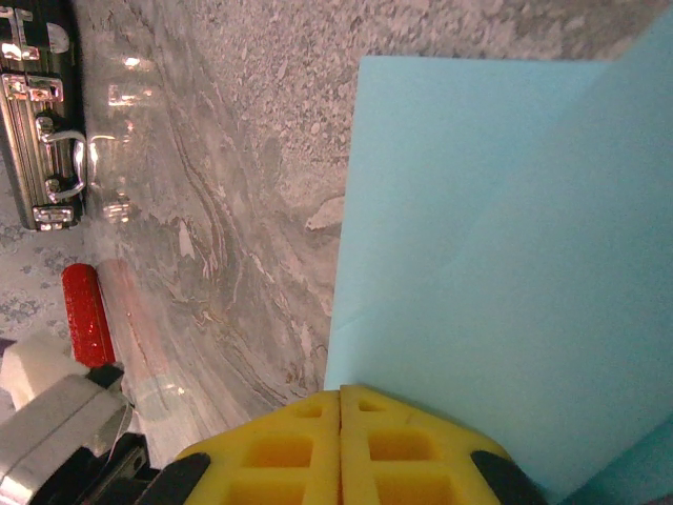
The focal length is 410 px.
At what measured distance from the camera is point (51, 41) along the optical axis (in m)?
0.330

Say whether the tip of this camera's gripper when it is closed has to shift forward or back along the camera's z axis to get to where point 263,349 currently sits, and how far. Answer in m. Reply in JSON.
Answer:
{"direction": "forward", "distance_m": 0.048}

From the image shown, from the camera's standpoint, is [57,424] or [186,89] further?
[186,89]

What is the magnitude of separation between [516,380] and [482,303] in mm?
12

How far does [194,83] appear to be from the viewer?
15.4cm

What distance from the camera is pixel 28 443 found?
11.8 centimetres

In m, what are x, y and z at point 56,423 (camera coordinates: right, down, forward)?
(-0.087, 0.053, 0.125)

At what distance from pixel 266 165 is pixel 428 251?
2.52 inches

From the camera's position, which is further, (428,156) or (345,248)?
(345,248)

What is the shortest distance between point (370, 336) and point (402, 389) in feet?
0.042

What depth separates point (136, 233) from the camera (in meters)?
0.286

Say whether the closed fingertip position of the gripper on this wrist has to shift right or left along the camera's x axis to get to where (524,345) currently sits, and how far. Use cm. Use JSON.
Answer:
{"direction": "right", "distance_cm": 2.6}

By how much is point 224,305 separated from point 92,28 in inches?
10.70

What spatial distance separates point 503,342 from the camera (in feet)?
0.204

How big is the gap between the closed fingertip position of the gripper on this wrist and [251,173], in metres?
0.074

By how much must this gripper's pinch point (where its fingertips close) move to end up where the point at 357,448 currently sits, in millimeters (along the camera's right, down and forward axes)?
(2, -4, -29)

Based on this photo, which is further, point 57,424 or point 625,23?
point 57,424

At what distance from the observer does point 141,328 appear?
331 mm

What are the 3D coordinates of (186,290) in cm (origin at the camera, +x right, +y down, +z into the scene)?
(-7.6, 1.9, 20.6)

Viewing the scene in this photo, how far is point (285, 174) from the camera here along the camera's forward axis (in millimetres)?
111

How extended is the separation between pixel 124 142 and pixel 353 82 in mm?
241

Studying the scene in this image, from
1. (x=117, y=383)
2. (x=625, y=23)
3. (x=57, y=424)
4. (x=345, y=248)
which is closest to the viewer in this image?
(x=625, y=23)

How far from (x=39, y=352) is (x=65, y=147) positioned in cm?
35.3

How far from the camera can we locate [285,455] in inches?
2.85

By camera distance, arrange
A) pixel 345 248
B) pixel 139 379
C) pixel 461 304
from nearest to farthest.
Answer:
1. pixel 461 304
2. pixel 345 248
3. pixel 139 379

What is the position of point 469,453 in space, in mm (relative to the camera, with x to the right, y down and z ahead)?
(20, 31, 62)

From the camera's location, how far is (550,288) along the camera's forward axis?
55 millimetres
